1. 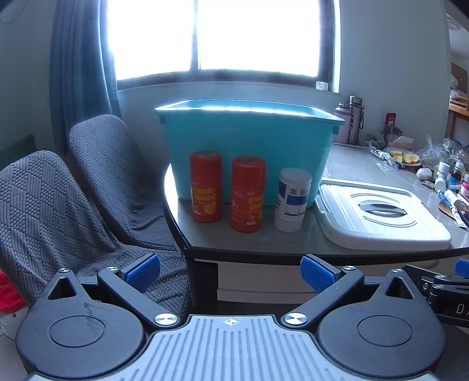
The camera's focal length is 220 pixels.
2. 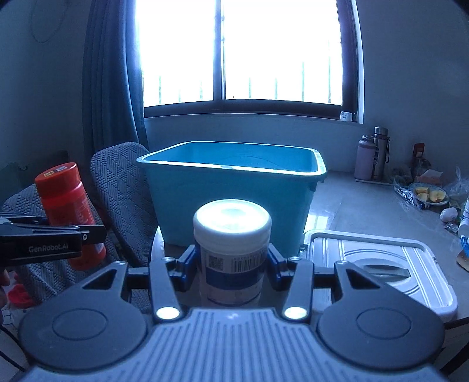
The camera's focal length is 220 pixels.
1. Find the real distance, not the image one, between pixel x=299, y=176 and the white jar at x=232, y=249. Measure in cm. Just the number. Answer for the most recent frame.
20.2
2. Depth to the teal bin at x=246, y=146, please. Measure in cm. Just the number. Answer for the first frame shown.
34.4
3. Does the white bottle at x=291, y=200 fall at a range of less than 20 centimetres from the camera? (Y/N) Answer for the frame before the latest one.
N
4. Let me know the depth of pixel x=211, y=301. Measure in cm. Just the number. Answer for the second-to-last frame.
43.5
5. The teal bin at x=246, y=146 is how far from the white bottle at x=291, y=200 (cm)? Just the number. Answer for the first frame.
11.1
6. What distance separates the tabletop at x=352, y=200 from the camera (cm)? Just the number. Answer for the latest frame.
64.3
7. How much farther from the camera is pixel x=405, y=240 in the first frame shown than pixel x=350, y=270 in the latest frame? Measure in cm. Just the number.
21.4
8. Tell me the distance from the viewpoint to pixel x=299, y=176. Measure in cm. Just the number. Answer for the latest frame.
27.1
